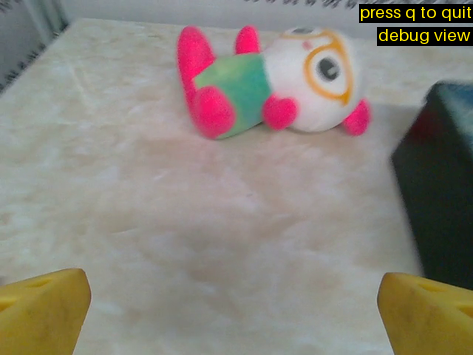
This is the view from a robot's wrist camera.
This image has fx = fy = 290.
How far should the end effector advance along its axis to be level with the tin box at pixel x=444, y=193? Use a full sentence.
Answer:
The fingertips would come level with the tin box at pixel x=444, y=193 after a forward move of 0.109 meters.
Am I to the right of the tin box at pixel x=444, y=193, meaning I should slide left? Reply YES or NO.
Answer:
NO
